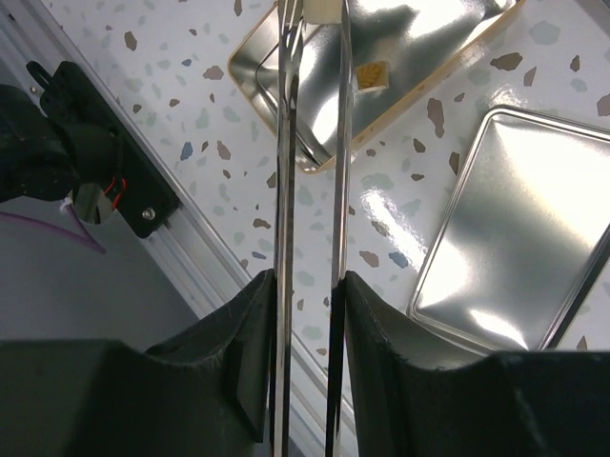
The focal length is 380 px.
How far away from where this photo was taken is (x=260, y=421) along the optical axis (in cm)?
10.2

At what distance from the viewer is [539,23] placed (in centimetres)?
25.8

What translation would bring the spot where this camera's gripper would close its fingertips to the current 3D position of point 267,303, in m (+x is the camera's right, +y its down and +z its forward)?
(-0.012, 0.003, -0.035)

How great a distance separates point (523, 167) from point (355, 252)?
153 millimetres

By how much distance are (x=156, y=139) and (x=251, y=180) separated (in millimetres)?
117

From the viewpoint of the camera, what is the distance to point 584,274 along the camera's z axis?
0.286 meters

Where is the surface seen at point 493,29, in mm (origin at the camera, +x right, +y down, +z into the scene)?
(130, -148, 268)

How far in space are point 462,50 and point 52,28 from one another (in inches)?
16.64

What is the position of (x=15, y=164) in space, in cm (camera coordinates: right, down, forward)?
(-22.5, -5.3, 28.1)

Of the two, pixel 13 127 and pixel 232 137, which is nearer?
pixel 13 127

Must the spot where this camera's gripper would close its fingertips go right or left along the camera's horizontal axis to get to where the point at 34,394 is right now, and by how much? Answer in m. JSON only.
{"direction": "left", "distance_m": 0.022}

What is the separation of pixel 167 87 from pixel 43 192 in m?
0.151

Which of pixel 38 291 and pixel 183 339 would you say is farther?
pixel 38 291

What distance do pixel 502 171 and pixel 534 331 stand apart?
136mm

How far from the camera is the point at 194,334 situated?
0.083 metres

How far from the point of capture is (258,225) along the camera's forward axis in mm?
375

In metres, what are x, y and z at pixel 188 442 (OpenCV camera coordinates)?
(-0.018, 0.030, 0.054)

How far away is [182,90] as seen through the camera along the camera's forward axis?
368 millimetres

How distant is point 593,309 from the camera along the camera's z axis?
29.0 centimetres

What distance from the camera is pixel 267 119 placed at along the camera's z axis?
0.326 meters

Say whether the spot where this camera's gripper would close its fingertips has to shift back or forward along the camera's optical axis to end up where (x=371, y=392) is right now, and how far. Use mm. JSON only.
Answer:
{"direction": "back", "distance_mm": 71}

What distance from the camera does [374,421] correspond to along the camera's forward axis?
0.076 m

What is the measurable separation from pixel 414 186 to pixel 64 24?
40.6 centimetres

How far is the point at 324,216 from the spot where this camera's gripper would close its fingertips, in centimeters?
20.3

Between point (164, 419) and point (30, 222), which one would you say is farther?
point (30, 222)

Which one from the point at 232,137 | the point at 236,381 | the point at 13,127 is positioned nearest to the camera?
the point at 236,381

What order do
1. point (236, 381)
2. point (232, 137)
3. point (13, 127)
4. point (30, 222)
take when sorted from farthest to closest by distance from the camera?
1. point (30, 222)
2. point (232, 137)
3. point (13, 127)
4. point (236, 381)
